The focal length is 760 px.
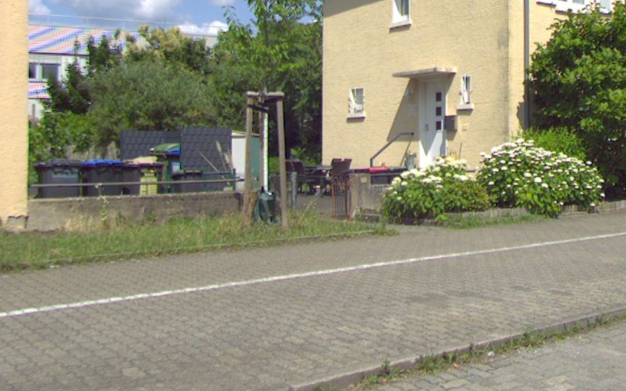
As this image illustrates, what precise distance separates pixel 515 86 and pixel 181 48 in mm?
24259

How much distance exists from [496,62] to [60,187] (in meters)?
9.76

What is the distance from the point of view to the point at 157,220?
12.0 m

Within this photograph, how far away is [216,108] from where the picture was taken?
2872 centimetres

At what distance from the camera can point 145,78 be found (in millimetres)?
25737

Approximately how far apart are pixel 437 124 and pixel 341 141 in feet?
13.4

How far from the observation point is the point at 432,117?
1893cm

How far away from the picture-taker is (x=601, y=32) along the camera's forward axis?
15.3m

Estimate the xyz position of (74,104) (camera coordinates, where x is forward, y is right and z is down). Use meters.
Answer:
(41.88, -12.62, -4.71)

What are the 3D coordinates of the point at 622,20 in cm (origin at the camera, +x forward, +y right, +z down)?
(1471, 624, -338)

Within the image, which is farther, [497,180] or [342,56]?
[342,56]

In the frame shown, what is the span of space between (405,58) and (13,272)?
13377 mm

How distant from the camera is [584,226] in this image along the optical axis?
11488mm

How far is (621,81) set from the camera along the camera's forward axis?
14.7 metres

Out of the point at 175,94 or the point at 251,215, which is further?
the point at 175,94

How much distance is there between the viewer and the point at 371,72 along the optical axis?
68.1ft

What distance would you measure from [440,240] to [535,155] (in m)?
4.53

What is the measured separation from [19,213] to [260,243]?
3.56 m

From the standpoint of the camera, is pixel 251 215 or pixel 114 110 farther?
pixel 114 110

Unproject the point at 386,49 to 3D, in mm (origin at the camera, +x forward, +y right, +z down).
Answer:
(20113, 1988, -3762)

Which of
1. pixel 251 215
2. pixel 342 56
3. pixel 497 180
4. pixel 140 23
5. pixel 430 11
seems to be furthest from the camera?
pixel 140 23

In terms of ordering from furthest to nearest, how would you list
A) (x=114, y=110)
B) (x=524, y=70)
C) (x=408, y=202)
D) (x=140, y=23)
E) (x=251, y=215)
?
(x=140, y=23) → (x=114, y=110) → (x=524, y=70) → (x=408, y=202) → (x=251, y=215)

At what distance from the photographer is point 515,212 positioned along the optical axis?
1263 cm
